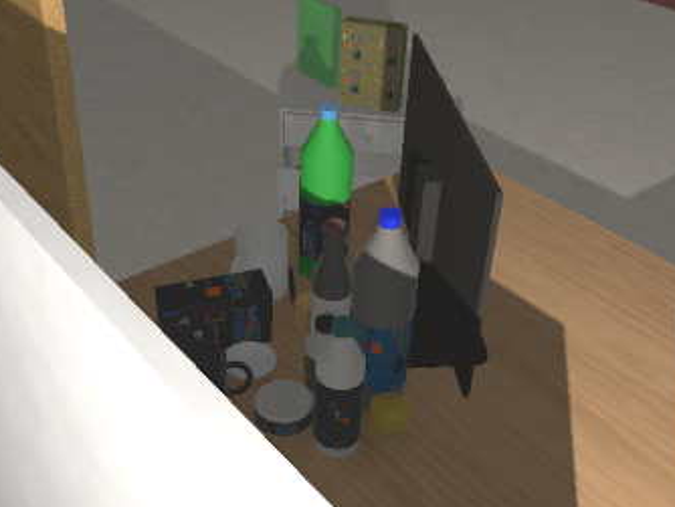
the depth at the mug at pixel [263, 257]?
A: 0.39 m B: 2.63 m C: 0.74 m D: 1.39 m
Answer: D
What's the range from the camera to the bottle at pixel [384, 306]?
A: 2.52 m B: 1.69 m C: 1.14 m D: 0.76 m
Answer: C
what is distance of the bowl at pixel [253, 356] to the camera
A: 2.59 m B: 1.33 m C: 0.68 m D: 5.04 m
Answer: B
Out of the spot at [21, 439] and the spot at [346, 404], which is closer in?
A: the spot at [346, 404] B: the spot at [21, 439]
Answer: B
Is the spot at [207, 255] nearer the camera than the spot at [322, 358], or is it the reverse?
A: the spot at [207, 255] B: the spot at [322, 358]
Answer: B
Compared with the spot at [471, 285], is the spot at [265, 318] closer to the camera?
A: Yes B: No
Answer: B
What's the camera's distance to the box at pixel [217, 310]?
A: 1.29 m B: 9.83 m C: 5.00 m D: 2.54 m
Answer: A
